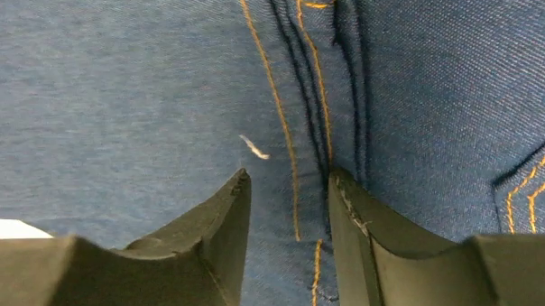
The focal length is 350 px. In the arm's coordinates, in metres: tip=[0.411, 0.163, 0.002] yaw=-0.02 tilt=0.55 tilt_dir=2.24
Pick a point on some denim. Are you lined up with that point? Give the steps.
Denim: at (171, 28)
Going straight down, the gripper lands at: (291, 185)
Error right in the image ≈ -0.040 m
Error up in the image ≈ 0.065 m
Image right, in the arm's axes = (cos(yaw), sin(yaw)) = (cos(-0.02), sin(-0.02)) = (1.000, -0.020)
Image up, in the arm's axes = (-sin(yaw), cos(yaw)) = (0.020, 1.000)
Move = error right × image right + error up × image up = -0.040 × (1.000, -0.020) + 0.065 × (0.020, 1.000) = (-0.039, 0.066) m
Target = tip + move = (0.411, 0.163) + (-0.039, 0.066) = (0.372, 0.229) m
Length of the move = √((-0.039)² + 0.066²) = 0.077 m
Lined up (within 0.02 m)? 0.077 ≥ 0.02, so no
